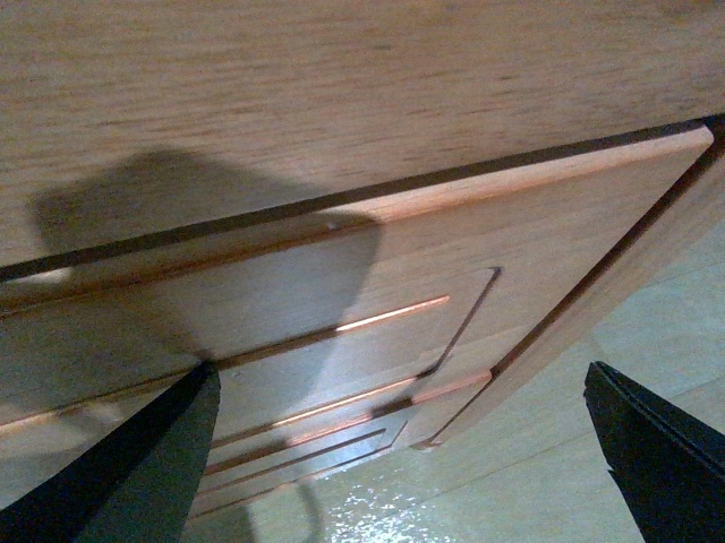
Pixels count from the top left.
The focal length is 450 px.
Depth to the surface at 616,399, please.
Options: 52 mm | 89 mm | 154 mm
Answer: 89 mm
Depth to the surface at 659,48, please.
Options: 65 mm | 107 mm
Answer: 65 mm
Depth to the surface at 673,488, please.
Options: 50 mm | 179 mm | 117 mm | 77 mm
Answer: 77 mm
